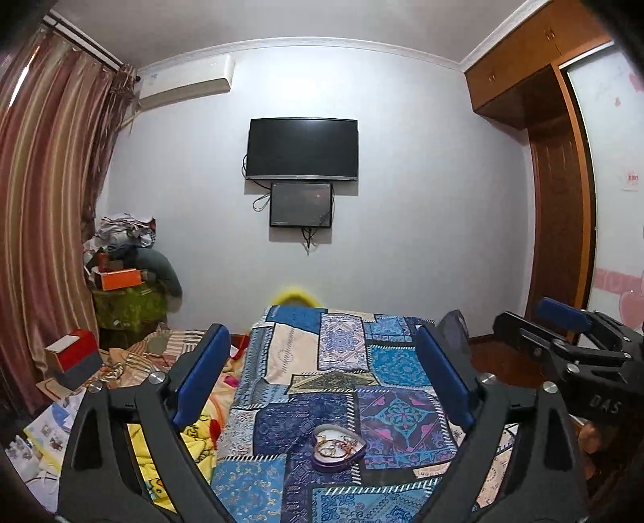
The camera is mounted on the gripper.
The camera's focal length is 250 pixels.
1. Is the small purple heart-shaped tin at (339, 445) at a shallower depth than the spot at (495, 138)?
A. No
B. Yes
B
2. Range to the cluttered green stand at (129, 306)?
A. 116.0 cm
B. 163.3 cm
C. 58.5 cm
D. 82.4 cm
A
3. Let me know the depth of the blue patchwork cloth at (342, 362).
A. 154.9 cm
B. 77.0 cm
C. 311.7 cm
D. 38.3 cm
B
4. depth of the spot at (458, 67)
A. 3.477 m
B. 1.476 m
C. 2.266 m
B
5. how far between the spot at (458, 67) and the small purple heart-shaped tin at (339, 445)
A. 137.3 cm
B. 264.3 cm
B
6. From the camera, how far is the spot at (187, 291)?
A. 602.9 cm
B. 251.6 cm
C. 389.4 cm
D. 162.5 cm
D
